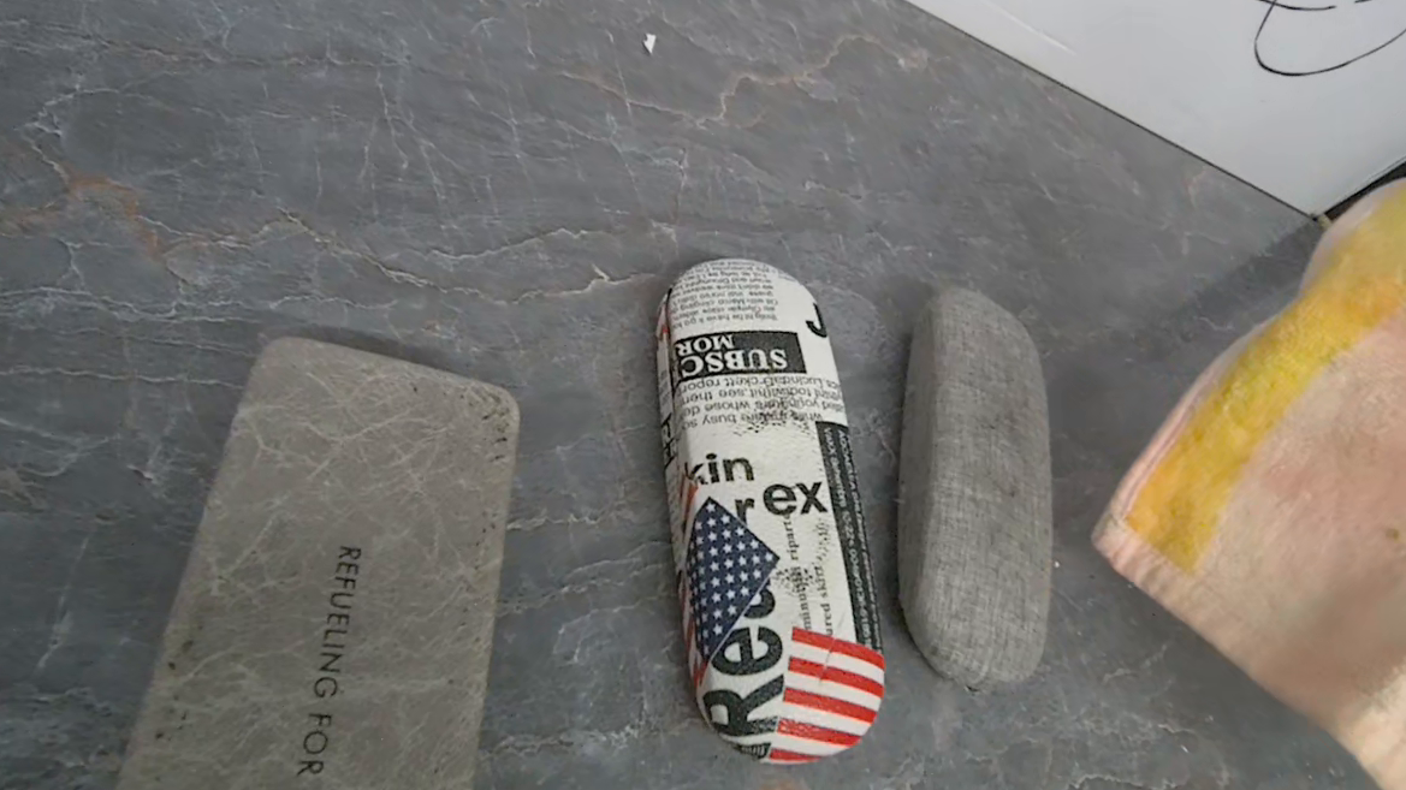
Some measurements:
Input: In the displayed image, does the grey fabric case @ [974, 483] lie down or up relative to the flat stone-patterned case @ [333, 633]?
Output: Up.
Input: How far should the newspaper-print case @ [772, 520] move left/right, up/down and forward/back, in the camera's frame, to reach where the flat stone-patterned case @ [333, 633] is?
Output: Left 10.2 centimetres / down 1.3 centimetres / back 7.0 centimetres.
Input: The grey fabric case @ [974, 483] stays put; if you carried the flat stone-patterned case @ [333, 633] there, would you move it right or left across the image?
Output: Right.
Input: To be at the flat stone-patterned case @ [333, 633], must the grey fabric case @ [974, 483] go farther from the camera or closer to it?
Output: Closer.
